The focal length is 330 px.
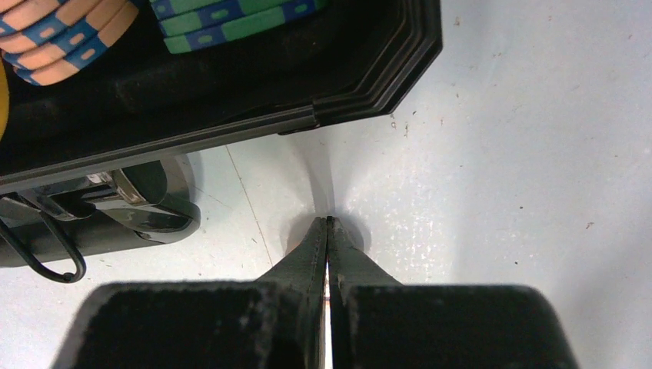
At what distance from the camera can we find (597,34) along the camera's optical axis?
103mm

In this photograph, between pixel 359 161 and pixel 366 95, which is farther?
pixel 359 161

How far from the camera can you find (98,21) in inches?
2.84

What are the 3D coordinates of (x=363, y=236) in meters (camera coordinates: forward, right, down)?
(0.160, 0.017, 0.024)

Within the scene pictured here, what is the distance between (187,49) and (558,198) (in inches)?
5.93

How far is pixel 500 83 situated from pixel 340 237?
7.7cm

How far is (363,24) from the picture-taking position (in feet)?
0.21

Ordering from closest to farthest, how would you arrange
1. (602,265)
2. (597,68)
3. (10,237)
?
(597,68)
(10,237)
(602,265)

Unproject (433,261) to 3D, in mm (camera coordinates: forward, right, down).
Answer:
(168, 53, 39)

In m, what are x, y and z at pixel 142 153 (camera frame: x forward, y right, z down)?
(0.077, -0.044, -0.008)

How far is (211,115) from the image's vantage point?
75 millimetres

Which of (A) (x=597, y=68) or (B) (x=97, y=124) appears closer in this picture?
(B) (x=97, y=124)

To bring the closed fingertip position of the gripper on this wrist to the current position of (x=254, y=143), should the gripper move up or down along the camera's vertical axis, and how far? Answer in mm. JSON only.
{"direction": "up", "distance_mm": 34}

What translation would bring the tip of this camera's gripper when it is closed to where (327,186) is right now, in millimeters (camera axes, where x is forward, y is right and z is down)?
(-6, 0, -17)

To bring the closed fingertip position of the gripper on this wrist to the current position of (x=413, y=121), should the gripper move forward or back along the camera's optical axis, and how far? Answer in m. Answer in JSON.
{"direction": "back", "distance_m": 0.025}

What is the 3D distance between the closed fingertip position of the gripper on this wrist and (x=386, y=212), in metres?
0.03

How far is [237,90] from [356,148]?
6.6cm

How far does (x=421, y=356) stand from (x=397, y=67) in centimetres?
5.1

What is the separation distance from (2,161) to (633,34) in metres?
0.19

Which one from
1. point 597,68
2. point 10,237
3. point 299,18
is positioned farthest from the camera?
point 10,237

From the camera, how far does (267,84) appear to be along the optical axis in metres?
0.07

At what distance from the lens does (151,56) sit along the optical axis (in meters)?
0.08

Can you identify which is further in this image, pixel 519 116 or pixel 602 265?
pixel 602 265

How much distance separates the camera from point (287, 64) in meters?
0.07

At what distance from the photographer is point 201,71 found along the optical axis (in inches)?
2.93

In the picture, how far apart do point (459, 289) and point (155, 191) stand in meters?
0.09

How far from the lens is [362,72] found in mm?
66
